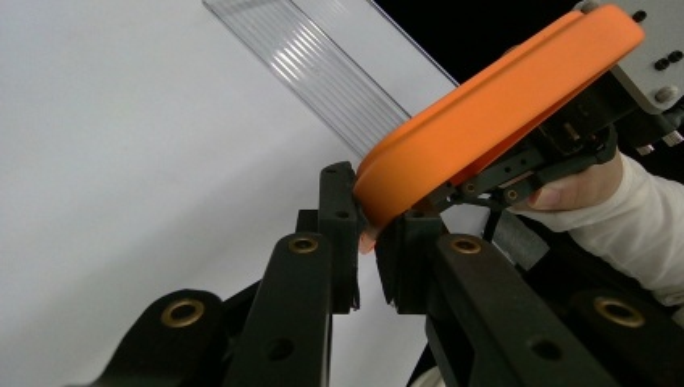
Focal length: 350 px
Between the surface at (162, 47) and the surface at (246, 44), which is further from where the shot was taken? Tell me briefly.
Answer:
Looks like the surface at (246, 44).
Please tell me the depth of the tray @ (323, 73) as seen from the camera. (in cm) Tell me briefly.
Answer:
Depth: 37.4 cm.
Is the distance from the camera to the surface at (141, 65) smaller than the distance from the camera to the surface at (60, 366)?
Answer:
no
